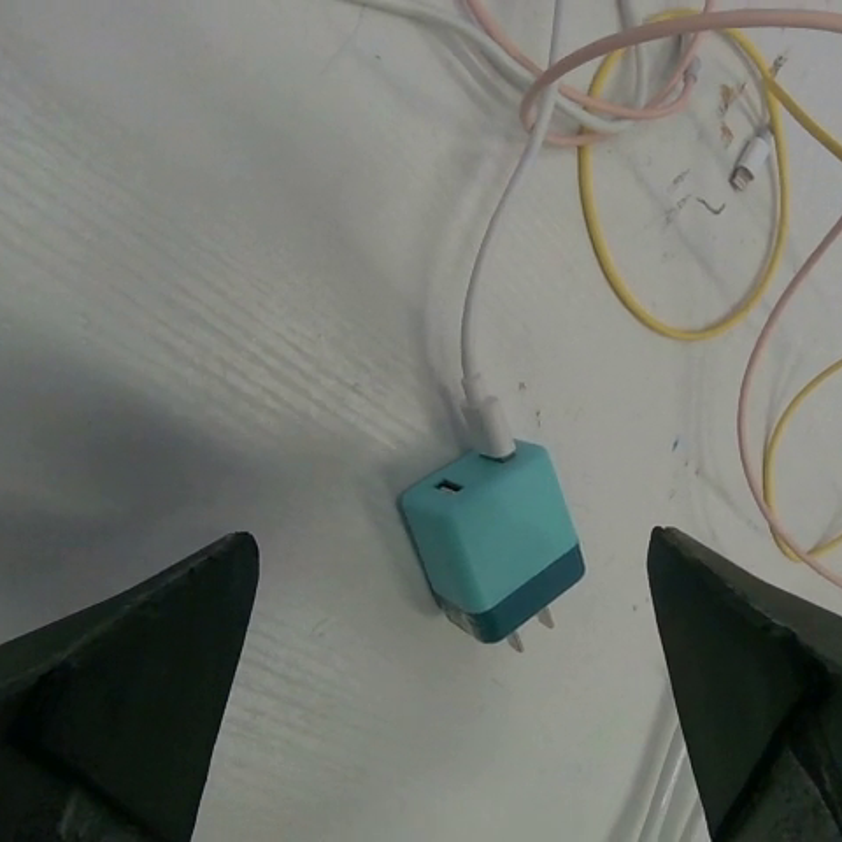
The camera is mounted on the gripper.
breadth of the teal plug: 44mm
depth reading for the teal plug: 180mm
